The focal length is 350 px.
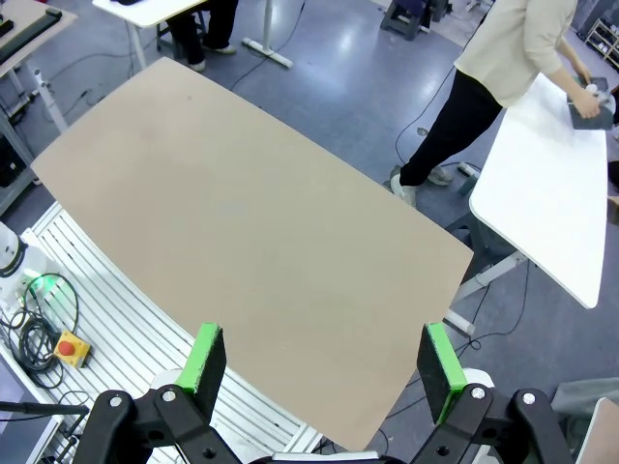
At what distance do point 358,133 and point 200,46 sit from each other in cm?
131.2

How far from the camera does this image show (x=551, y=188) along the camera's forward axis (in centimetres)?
105.8

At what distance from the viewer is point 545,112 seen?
4.118ft

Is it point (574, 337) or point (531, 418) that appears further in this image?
point (574, 337)

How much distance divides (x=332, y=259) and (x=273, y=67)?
2070 millimetres

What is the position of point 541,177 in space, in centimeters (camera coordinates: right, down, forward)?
(83.4, -22.7, 106.6)

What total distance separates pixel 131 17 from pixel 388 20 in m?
2.449

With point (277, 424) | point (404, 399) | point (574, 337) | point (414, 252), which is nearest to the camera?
point (277, 424)

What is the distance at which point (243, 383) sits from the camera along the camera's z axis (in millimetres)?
803

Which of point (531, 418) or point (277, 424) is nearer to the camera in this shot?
point (531, 418)

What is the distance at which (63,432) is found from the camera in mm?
630

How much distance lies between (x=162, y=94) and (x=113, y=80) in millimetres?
1752

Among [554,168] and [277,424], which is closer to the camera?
[277,424]

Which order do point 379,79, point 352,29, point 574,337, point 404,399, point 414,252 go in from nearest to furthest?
point 414,252
point 404,399
point 574,337
point 379,79
point 352,29

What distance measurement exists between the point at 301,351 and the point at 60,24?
185.7 centimetres

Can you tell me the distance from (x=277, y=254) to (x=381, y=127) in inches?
68.05

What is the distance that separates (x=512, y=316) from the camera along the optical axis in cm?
177.7

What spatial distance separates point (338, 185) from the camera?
3.001 feet

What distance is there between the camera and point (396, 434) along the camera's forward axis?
1.464m

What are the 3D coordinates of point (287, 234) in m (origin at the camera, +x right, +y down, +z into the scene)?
(-0.055, -0.013, 0.834)

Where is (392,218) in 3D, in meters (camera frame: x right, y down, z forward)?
(0.211, -0.054, 0.894)

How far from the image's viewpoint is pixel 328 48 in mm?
2567

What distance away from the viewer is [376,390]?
0.707m
